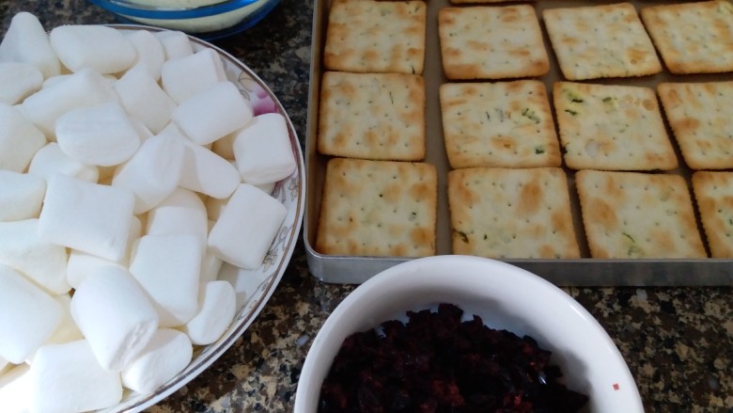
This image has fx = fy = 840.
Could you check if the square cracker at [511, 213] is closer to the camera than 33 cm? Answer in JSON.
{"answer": false}
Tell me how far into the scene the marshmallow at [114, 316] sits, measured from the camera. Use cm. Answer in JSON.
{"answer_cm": 33.3}
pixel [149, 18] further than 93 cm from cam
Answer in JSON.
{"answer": false}
